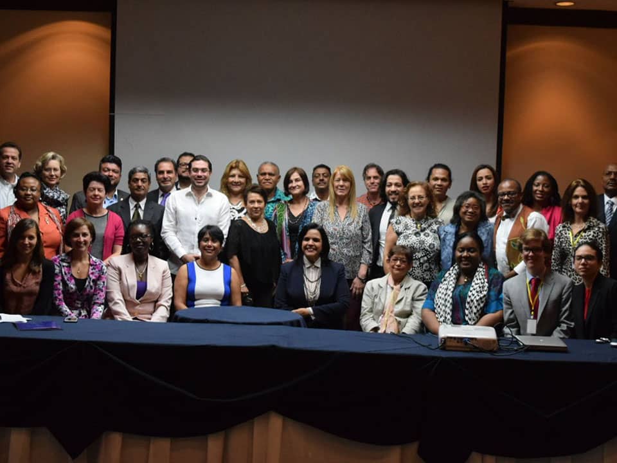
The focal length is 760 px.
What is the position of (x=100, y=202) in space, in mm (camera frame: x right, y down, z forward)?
(-1392, -192, 5056)

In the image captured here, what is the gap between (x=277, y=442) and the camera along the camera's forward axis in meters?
3.02

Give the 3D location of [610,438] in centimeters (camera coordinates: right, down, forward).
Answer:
(118, 81, 298)

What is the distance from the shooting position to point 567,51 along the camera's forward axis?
7.23 metres

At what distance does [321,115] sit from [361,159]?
537mm

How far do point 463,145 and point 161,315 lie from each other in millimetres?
3509

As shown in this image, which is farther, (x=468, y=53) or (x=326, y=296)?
(x=468, y=53)

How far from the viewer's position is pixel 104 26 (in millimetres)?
7065

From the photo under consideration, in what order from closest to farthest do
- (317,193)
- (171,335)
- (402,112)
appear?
(171,335), (317,193), (402,112)

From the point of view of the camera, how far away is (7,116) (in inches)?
278

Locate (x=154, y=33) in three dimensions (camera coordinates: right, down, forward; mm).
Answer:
(-1358, -1744, 6670)

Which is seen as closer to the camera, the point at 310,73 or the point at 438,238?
the point at 438,238

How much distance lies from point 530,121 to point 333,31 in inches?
82.2

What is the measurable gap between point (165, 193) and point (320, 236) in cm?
159

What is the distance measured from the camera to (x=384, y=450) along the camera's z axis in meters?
3.04

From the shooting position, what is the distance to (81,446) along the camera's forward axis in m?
3.01

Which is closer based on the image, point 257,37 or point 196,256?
point 196,256

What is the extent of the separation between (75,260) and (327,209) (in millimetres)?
1748

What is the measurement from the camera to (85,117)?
7097 millimetres

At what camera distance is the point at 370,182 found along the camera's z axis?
567cm

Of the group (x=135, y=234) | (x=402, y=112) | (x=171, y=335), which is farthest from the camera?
(x=402, y=112)

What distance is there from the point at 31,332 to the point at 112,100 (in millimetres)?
3906

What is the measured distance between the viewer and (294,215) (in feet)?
17.7
